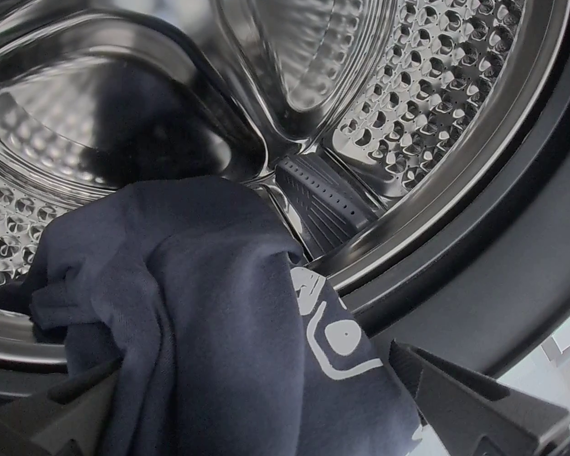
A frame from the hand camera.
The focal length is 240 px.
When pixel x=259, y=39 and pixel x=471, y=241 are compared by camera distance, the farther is pixel x=259, y=39.
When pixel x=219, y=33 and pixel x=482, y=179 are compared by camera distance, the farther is pixel x=219, y=33.
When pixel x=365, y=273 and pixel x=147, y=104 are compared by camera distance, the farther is pixel x=147, y=104.
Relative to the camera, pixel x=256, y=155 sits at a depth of 31.0 cm.
